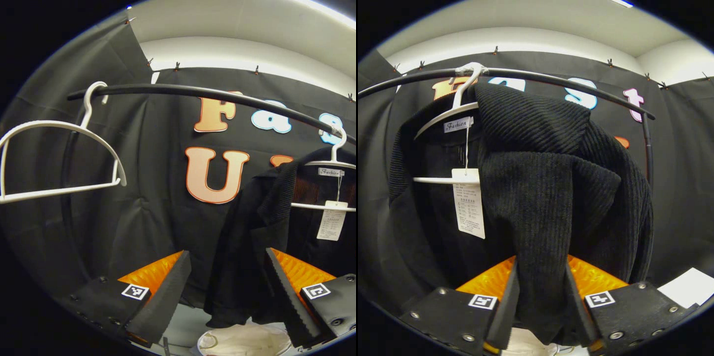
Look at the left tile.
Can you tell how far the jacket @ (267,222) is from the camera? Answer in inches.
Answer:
About 8.9 inches
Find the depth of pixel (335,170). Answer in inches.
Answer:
About 6.8 inches
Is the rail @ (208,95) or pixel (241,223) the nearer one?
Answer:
The rail @ (208,95)
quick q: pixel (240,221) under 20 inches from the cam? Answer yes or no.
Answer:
Yes
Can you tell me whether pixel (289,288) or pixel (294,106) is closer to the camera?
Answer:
Pixel (289,288)
